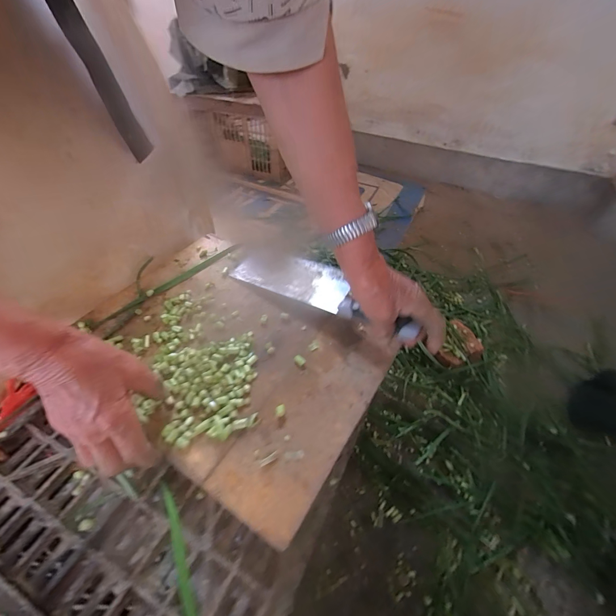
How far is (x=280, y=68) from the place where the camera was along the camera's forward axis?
229 millimetres

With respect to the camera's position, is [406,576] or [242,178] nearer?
[406,576]

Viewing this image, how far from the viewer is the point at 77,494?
0.991 ft

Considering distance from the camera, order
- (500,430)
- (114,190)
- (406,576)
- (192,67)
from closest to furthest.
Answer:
1. (114,190)
2. (406,576)
3. (500,430)
4. (192,67)

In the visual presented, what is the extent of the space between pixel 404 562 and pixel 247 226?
1085mm

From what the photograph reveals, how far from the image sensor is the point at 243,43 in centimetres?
22.0

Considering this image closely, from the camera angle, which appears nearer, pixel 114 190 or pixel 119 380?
pixel 119 380

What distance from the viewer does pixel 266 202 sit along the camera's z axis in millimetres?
1184

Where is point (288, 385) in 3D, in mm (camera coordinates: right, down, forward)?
(-22, 89, 362)

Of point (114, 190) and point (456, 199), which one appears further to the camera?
point (456, 199)

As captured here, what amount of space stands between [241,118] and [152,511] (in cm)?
122.5

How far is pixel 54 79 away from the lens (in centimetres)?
31.8

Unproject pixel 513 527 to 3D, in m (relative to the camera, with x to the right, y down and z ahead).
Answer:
(0.341, 0.366, 0.526)

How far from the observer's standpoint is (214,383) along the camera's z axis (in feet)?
1.155

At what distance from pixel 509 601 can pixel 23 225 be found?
2.589 ft

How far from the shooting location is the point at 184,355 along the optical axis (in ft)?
1.218

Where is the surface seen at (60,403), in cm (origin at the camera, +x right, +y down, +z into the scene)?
(-19.8, 7.7, 25.3)

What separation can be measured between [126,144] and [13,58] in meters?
0.108

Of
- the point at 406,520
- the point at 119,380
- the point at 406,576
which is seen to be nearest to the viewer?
the point at 119,380

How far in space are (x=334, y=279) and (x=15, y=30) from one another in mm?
402

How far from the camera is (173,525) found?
0.924 ft

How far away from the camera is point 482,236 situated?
111.9 centimetres

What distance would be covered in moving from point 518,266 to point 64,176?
106.4 centimetres
